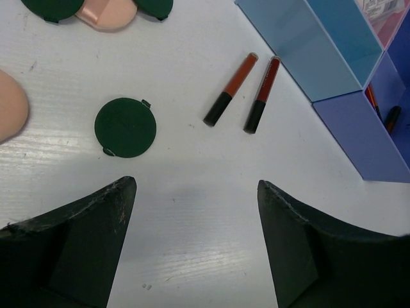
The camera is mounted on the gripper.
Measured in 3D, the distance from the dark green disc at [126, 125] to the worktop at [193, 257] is 5.7 inches.
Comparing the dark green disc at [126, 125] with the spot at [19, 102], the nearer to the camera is the spot at [19, 102].
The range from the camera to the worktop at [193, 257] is 10.1 inches.
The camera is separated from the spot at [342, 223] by 3.4 inches.
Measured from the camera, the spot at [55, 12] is 7.8 inches away.
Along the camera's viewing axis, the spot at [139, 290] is 9.0 inches out.
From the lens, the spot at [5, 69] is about 7.4 inches away.
